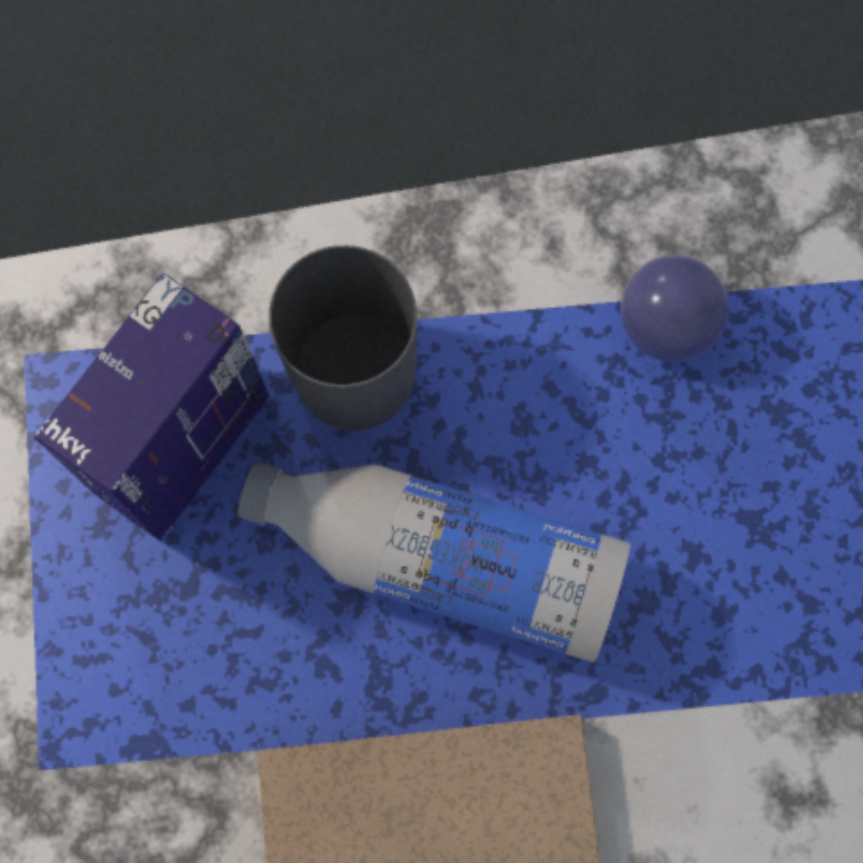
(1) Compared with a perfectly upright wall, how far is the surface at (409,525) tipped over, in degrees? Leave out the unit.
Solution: 87
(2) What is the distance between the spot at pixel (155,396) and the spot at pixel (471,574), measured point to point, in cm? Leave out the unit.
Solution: 17.7
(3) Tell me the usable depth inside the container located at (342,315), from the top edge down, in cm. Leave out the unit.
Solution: 9.9
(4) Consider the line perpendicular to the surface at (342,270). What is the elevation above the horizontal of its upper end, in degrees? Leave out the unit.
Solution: 2
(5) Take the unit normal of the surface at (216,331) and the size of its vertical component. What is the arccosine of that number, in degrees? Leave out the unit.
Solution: 1
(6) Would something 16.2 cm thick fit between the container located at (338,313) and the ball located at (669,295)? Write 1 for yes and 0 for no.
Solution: 0
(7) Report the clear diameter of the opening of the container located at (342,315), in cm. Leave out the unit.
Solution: 6.9
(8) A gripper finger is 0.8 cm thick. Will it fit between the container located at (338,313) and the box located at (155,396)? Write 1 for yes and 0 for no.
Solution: 1
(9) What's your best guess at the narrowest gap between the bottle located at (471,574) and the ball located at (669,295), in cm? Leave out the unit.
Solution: 10.0
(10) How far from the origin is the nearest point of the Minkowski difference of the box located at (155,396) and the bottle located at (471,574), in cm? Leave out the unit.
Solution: 2.3
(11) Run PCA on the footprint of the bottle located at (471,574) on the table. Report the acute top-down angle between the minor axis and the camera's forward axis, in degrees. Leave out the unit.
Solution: 18
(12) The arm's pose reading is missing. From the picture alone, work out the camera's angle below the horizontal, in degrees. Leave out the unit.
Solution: 77
